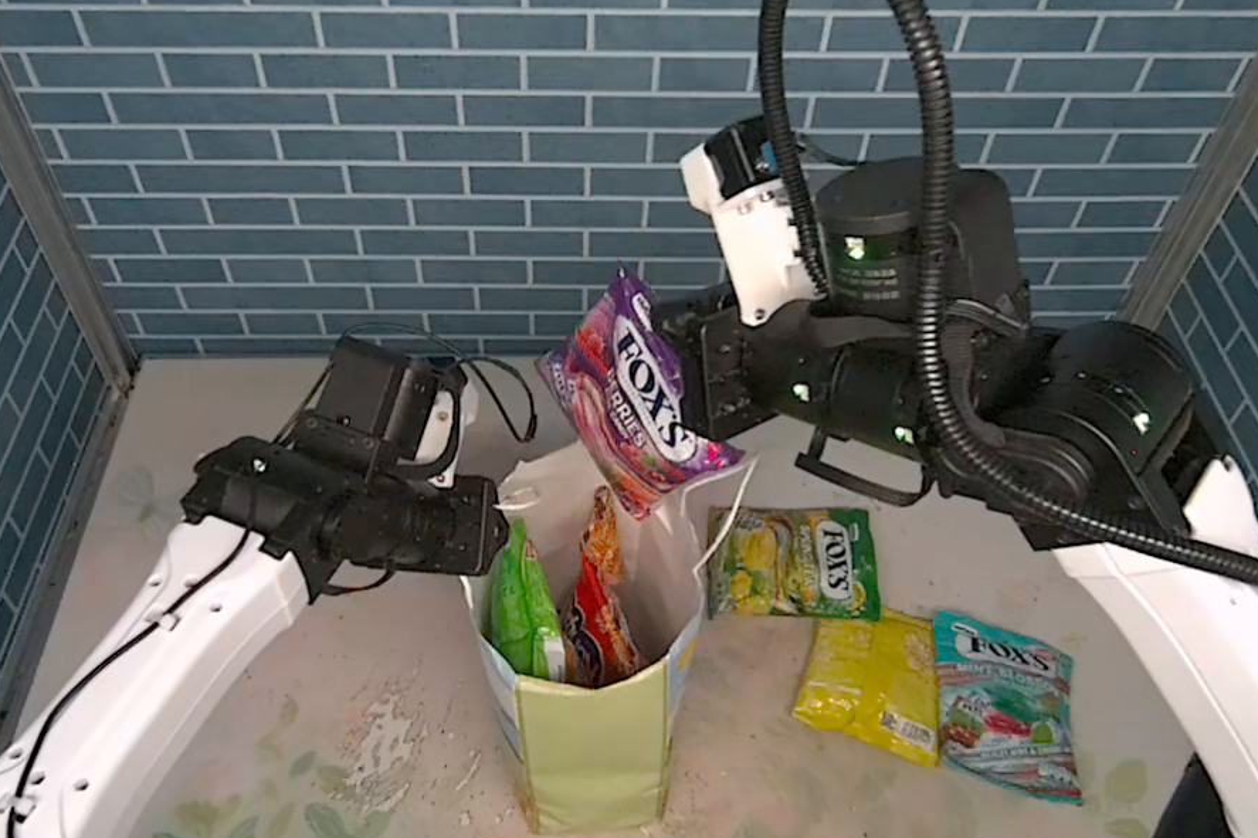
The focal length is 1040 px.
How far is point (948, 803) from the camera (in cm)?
90.3
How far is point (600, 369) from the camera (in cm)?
65.8
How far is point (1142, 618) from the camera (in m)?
0.416
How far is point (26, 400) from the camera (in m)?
1.078
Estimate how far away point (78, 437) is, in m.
1.203
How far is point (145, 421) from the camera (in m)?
1.211
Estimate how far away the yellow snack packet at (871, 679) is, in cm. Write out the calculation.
Actual size ≈ 12.6 cm
Endpoints: (800, 666), (942, 692)
Apparent size = sqrt((942 - 800)^2 + (692 - 666)^2) = 144 px
Depth = focal length * actual size / apparent size = 1040 * 12.6 / 144 = 91.0 cm
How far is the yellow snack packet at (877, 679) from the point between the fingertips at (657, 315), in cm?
49.8
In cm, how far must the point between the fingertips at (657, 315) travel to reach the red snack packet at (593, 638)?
34.4
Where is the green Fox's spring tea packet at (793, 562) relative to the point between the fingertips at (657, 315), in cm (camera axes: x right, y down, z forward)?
16.2, 18.4, 40.9
